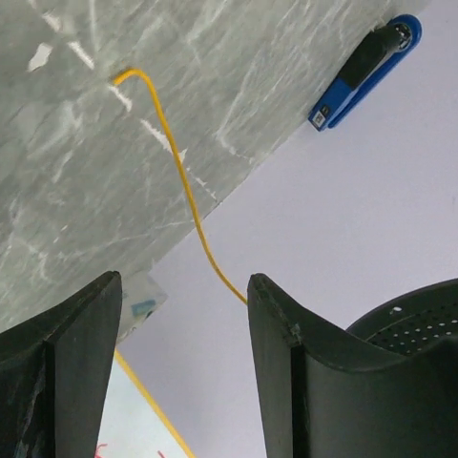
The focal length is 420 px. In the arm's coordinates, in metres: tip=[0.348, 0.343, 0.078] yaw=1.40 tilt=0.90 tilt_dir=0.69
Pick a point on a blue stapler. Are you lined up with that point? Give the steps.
Blue stapler: at (387, 43)
Spot straight below the gripper: (62, 150)
Gap right in the image ≈ 0.292 m
Gap up in the image ≈ -0.209 m (measured in the arm's xy plane; from this camera angle, the point appears above the landing spot)
Image right, in the arm's axes = (cos(yaw), sin(yaw)) = (cos(1.40), sin(1.40)) = (0.170, 0.985)
Image up, in the arm's axes = (-sin(yaw), cos(yaw)) = (-0.985, 0.170)
Move = gap right · image right + gap up · image up = 0.292 · (0.170, 0.985) + (-0.209) · (-0.985, 0.170) = (0.256, 0.252) m
New position = tip + move = (0.348, 0.343) + (0.256, 0.252) = (0.604, 0.595) m
Distance to move = √(0.256² + 0.252²) = 0.359 m
Lined up (within 0.02 m)? 0.359 ≥ 0.02, so no
